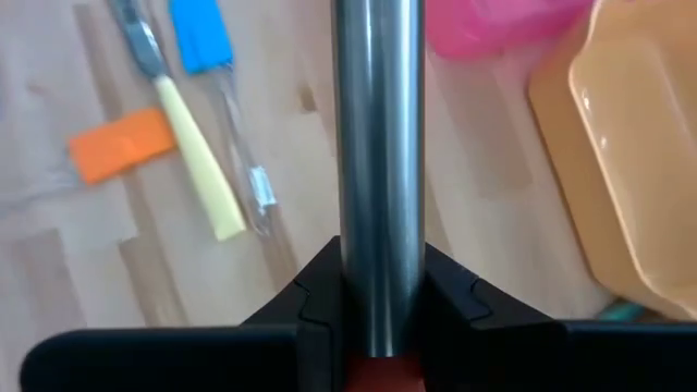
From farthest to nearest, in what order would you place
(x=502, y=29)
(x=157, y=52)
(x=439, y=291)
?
(x=157, y=52) > (x=502, y=29) > (x=439, y=291)

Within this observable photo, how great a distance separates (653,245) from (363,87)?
0.291 meters

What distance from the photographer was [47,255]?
20.9 centimetres

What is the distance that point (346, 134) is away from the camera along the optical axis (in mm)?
70

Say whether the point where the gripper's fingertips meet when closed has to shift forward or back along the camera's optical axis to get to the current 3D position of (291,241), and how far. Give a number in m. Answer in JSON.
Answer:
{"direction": "forward", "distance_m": 0.118}

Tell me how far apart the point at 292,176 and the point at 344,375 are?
6.58 inches

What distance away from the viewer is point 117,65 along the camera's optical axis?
8.86 inches

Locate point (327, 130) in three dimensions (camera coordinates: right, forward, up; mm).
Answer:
(-13, 237, 43)

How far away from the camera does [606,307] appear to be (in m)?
0.246

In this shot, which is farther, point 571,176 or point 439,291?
point 571,176

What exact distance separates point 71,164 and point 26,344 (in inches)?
4.22

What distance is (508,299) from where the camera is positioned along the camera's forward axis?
0.068 metres

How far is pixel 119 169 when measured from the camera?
21.4 cm

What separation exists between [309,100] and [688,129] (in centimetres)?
28.2

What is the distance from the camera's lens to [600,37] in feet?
0.831

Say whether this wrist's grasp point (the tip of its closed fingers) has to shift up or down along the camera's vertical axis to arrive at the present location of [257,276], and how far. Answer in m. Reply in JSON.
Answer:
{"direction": "down", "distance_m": 0.033}

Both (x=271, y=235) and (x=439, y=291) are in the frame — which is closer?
(x=439, y=291)

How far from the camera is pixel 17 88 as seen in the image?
0.217 m

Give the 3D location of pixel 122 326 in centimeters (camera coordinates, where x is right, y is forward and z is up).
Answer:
(-13.5, 21.1, -8.0)

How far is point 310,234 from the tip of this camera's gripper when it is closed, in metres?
0.125

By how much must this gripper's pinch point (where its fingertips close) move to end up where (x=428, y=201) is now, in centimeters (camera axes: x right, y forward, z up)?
(4.5, 13.1, 1.3)

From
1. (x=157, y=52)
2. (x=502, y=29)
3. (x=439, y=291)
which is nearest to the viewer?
(x=439, y=291)

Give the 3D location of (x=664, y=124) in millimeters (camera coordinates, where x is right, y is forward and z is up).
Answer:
(238, 262, 52)

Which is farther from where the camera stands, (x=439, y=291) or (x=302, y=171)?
(x=302, y=171)

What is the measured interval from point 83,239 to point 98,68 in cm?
10.8

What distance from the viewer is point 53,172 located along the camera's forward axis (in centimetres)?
21.4

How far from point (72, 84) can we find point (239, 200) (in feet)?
0.419
